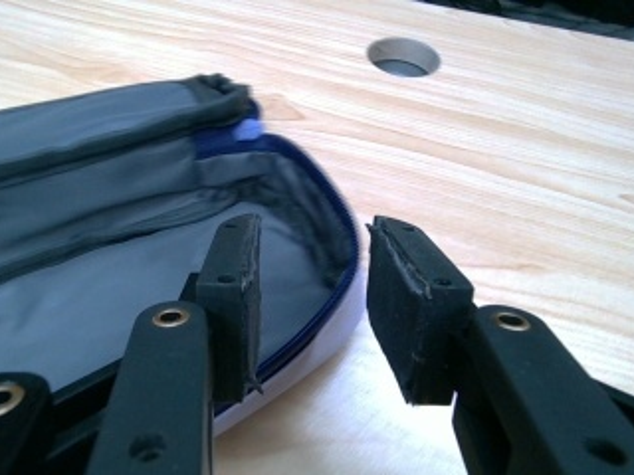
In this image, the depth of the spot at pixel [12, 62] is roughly 27 cm.
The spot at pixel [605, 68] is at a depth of 31 cm.
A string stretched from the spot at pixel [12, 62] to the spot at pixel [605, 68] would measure 40 cm.
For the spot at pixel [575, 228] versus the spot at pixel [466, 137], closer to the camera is the spot at pixel [575, 228].
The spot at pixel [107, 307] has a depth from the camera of 17 cm.
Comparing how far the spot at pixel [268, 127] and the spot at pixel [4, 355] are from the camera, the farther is the spot at pixel [268, 127].
